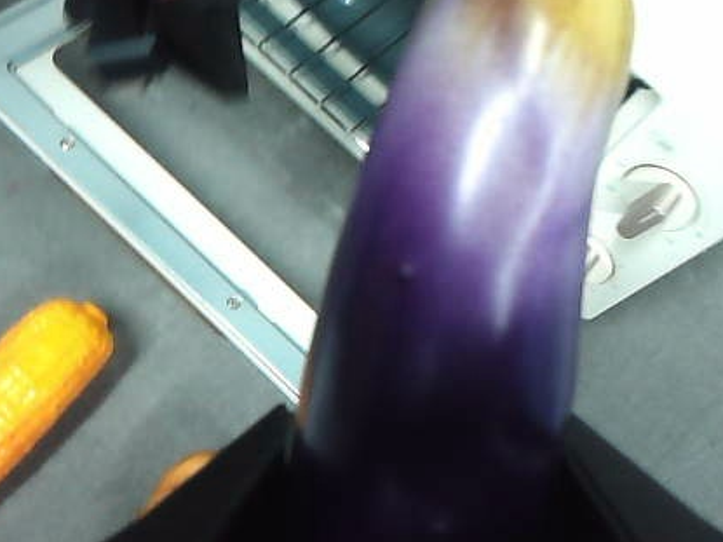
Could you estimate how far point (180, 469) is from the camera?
39.0 cm

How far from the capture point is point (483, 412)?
0.088 m

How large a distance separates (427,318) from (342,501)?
0.075 feet

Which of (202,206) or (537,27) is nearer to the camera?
(537,27)

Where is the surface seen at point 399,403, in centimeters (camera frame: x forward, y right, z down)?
(8.7, 0.4, 1.5)

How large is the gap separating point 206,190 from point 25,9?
5.43 inches

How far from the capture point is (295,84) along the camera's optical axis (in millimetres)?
499

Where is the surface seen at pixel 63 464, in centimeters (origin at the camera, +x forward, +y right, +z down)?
(40.0, -14.5, 9.4)

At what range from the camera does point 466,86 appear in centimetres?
8.9

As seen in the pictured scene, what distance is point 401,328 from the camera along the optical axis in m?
0.088

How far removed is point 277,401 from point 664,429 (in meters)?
0.240

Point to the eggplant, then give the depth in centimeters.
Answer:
(467, 295), 8.7 centimeters

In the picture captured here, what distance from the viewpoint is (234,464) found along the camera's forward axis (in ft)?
0.333

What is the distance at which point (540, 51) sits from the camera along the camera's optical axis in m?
0.090

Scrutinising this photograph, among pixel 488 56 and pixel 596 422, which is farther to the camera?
pixel 596 422

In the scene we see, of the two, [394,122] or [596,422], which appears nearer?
[394,122]

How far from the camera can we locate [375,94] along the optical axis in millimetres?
477
